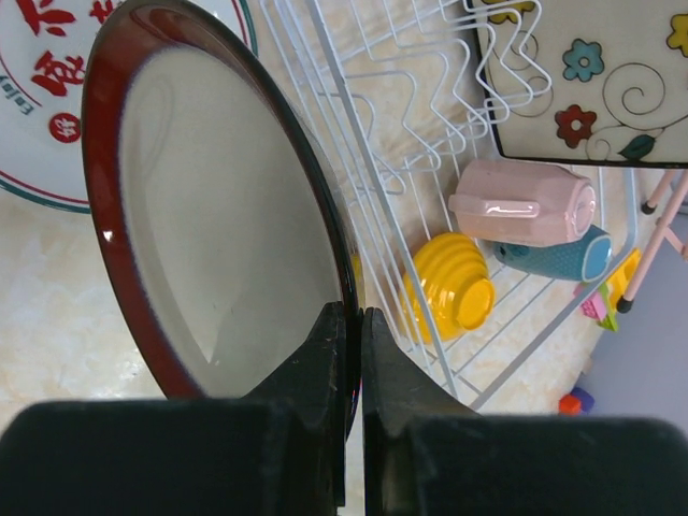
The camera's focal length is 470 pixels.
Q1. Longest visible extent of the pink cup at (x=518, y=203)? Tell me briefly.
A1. 12.9cm or so.

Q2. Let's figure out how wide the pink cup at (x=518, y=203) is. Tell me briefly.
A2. Around 7.4cm across.

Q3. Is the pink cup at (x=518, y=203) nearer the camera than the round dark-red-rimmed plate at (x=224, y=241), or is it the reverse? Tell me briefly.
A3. I'd say the round dark-red-rimmed plate.

